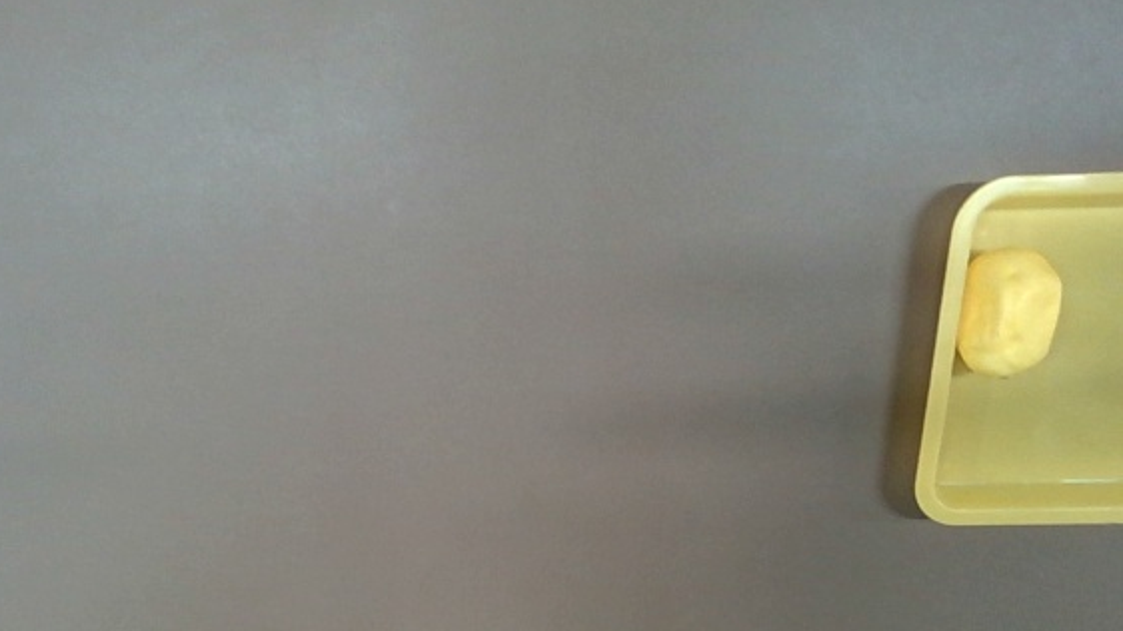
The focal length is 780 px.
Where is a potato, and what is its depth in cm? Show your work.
Location: (1008, 312)
Edges: (1000, 375), (1019, 249)
Size in the image = sqrt((1019 - 1000)^2 + (375 - 249)^2) = 127 px
Physical size ≈ 8.8 cm
Distance = focal length * physical size / size in the image = 780 * 8.8 / 127 = 54.0 cm
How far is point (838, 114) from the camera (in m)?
0.532
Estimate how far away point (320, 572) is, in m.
0.653
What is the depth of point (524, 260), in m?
0.573
